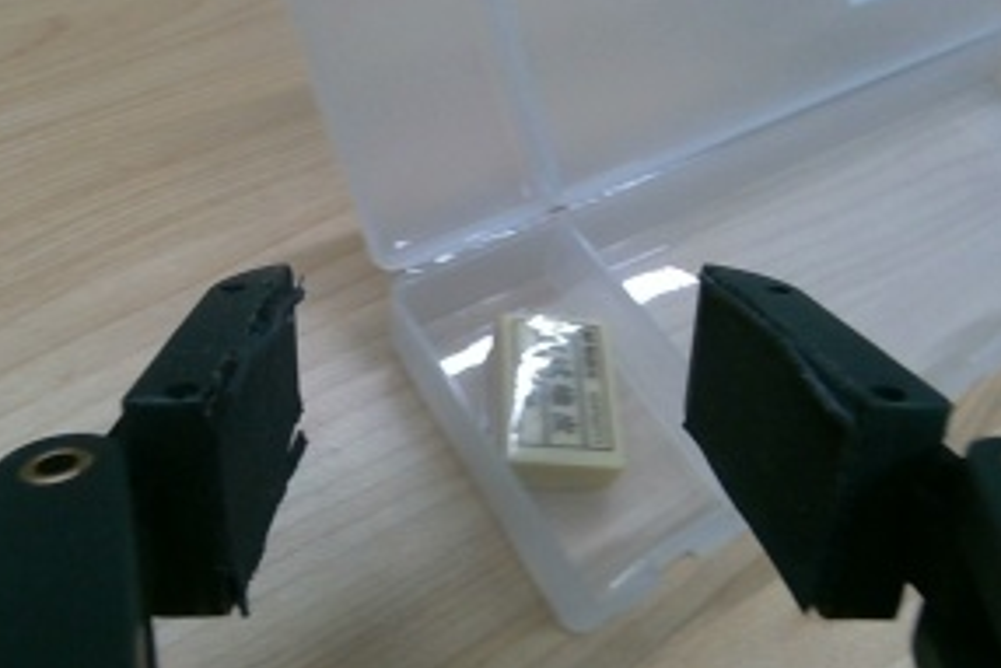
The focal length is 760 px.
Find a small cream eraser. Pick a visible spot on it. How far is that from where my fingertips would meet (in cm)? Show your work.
Where the fingertips would meet: pixel (489, 323), depth ≈ 11.2 cm
Small cream eraser: pixel (565, 393), depth ≈ 14.5 cm
Ahead = object depth − fingertip depth = 14.5 − 11.2 = 3.3 cm
Right of the fingertips ≈ 1.8 cm
Down from the fingertips ≈ 1.5 cm
Total distance = √(ahead² + right² + down²) = √(3.3² + 1.8² + 1.5²) = 4.0 cm
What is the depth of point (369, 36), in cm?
14.4
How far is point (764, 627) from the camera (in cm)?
13.5
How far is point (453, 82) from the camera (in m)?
0.152
